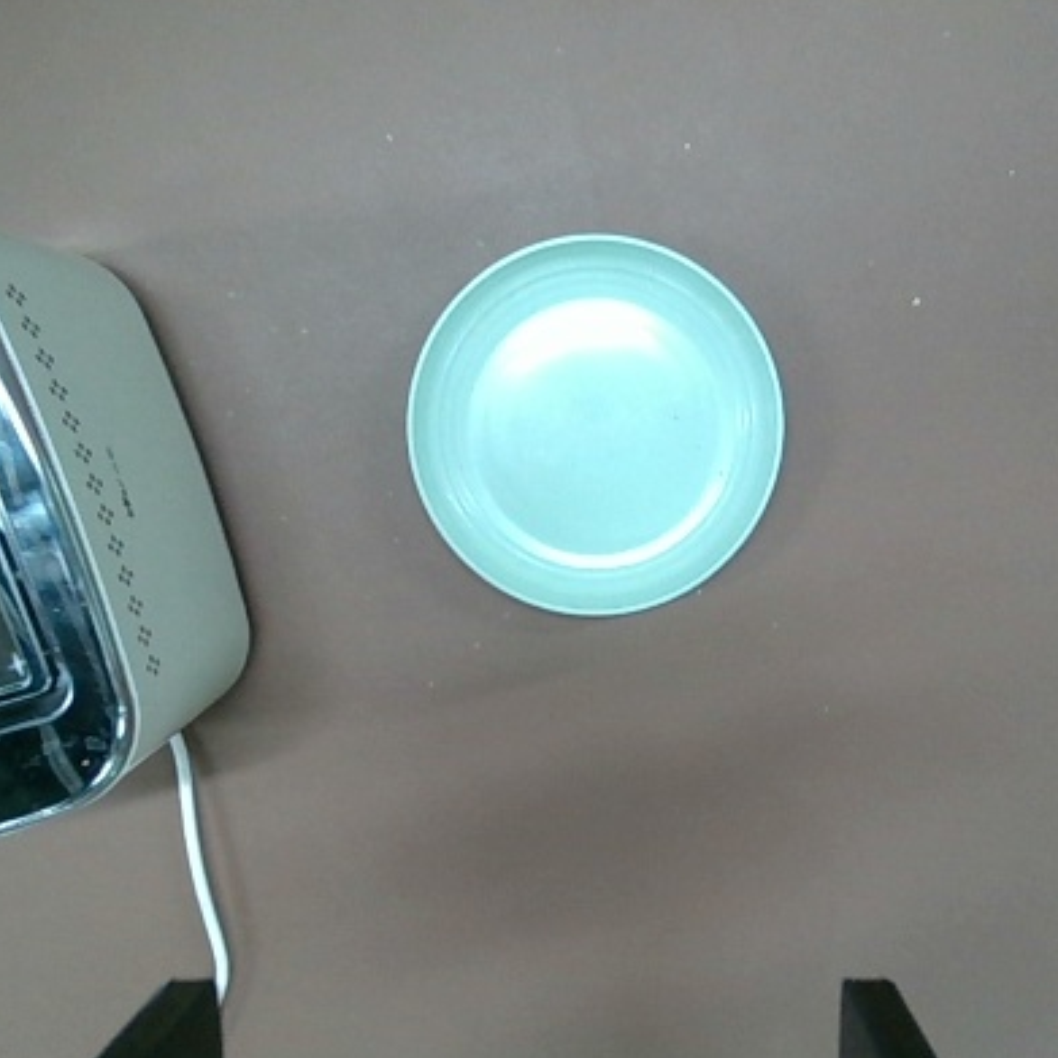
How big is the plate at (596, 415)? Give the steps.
Actual size ≈ 19.9 cm
Opposite edges: (596, 236), (596, 615)
Size in pixels = 615 − 236 = 379 px
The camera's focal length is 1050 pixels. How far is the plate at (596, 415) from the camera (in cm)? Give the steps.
Depth = focal length × actual size ÷ size in pixels = 1050 × 19.9 ÷ 379 = 55.1 cm
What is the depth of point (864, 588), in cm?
59.9
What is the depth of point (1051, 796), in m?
0.626
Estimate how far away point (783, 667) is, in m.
0.606
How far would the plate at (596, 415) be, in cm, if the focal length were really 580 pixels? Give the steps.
Depth = focal length × actual size ÷ size in pixels = 580 × 19.9 ÷ 379 = 30.5 cm
